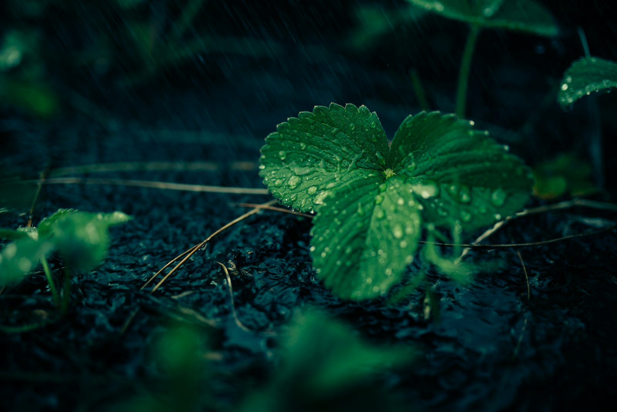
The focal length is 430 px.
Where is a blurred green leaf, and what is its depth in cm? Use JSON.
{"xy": [83, 236], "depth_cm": 13.0}
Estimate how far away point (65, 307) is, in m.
0.139
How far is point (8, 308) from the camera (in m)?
0.141
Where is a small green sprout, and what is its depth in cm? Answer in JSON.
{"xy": [385, 188], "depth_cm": 15.4}
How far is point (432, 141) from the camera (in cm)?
15.4
